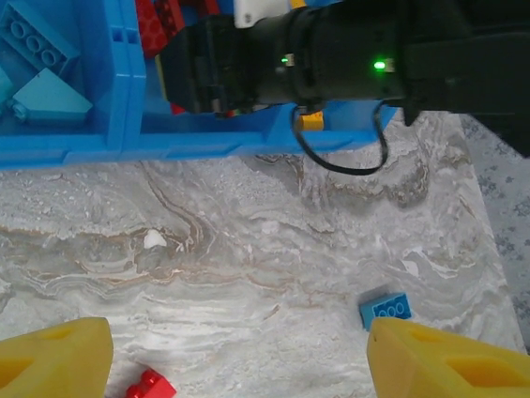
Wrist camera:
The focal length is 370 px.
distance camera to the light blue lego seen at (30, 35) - 31.3 cm.
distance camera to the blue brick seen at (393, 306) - 44.7 cm.
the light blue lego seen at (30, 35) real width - 3.5 cm.
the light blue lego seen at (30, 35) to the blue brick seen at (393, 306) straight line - 47.8 cm.
